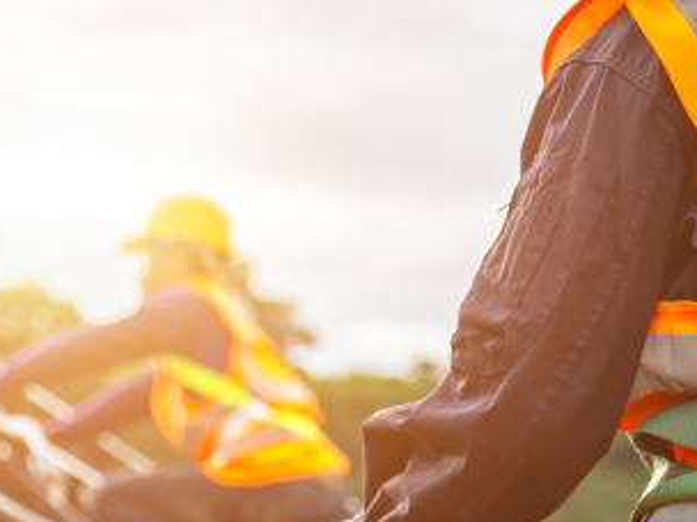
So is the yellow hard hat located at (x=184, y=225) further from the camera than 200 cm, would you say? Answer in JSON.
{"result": true}

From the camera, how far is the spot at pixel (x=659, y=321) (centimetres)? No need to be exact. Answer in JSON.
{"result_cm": 136}

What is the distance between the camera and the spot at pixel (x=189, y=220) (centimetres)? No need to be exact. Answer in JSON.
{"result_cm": 360}

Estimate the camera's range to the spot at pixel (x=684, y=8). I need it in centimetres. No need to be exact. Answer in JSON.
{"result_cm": 136}

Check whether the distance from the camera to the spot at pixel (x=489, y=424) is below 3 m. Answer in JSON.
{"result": true}

